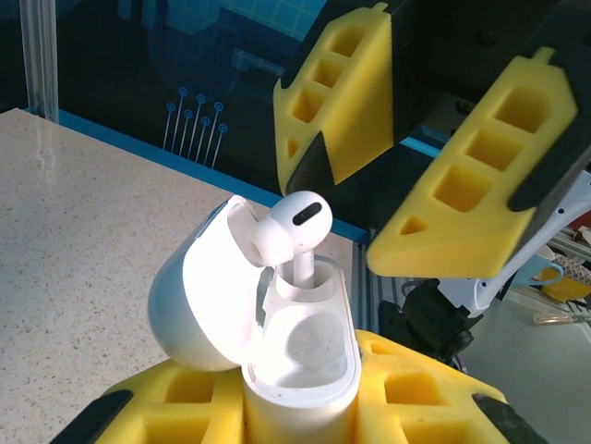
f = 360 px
Prompt: Find the difference in distance from the camera, the spot at (x=47, y=294) versus the spot at (x=330, y=26).
Response: 306 mm

Prompt: What's the camera depth reading for the white charging case at pixel (x=304, y=365)?
Response: 67 mm

Prompt: I want to know how far the spot at (x=536, y=211) is from the white charging case at pixel (x=304, y=365).
Response: 60 mm

Prompt: the depth at the spot at (x=504, y=74)?
Response: 86 mm

Prompt: What's the 3D distance the spot at (x=301, y=138) to the spot at (x=296, y=235)?
Response: 41 mm

